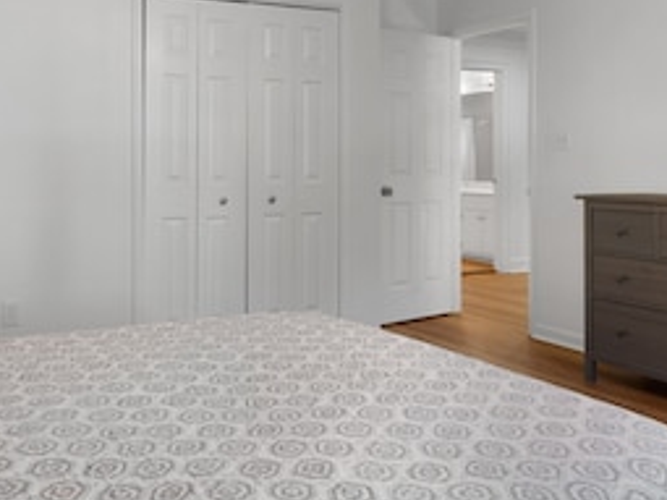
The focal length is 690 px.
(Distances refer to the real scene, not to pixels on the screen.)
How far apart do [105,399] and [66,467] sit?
34 centimetres

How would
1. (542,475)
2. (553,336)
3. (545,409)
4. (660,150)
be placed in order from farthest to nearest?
(553,336), (660,150), (545,409), (542,475)

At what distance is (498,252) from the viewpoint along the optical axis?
7.58 metres

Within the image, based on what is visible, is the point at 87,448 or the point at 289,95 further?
the point at 289,95

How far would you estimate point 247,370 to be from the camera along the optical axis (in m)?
1.73

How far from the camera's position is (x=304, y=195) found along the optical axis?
13.5 feet

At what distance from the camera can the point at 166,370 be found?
67.2 inches

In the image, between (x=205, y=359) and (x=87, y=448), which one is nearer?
(x=87, y=448)

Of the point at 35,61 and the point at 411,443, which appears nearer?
the point at 411,443

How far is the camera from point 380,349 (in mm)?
1942

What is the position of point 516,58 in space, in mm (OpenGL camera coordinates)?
(1830, 1994, -7186)

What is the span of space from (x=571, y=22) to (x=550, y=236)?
1.31m

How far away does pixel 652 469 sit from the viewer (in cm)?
129

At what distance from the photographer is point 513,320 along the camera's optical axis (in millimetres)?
5203

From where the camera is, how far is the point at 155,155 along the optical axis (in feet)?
11.7

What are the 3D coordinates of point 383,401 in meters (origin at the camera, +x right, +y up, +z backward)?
(0.09, -0.31, -1.52)

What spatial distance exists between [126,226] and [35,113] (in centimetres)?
74

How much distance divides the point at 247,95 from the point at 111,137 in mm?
844

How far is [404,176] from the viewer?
15.8ft

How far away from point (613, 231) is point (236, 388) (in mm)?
2661

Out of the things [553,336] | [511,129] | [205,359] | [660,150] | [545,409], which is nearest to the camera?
[545,409]

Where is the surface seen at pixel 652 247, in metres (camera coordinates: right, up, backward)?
(1.48, 0.04, -3.52)

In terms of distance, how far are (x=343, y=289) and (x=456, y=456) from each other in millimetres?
3086
